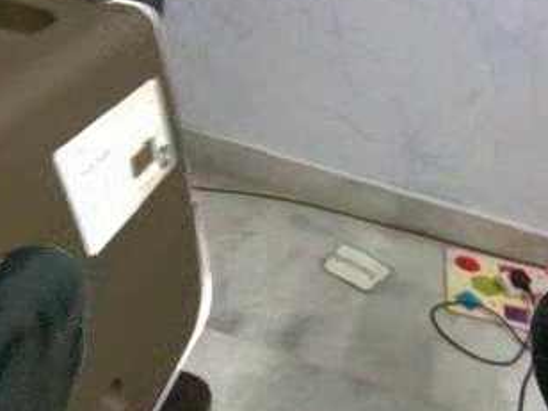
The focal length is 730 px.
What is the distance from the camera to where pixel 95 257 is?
1.014 ft

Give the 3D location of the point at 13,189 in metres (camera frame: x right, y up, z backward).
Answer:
(-0.095, 0.005, -0.264)

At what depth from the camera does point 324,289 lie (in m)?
1.257

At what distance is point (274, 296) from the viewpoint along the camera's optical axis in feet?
4.019

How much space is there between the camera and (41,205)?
0.278 m

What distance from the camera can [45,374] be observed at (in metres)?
0.082

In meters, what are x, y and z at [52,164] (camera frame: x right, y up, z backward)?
(-0.087, 0.016, -0.284)

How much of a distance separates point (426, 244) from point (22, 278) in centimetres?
136.6

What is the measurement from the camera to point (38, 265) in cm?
8.9

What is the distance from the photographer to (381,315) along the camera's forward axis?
4.009 ft

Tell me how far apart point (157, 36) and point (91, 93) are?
7.1 centimetres

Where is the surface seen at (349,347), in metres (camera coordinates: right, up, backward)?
(0.121, -0.230, -1.151)

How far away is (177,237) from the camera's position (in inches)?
15.56

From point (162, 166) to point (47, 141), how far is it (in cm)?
9.6

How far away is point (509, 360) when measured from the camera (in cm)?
118.3

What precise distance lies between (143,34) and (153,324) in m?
0.146

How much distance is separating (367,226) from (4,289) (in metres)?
1.368
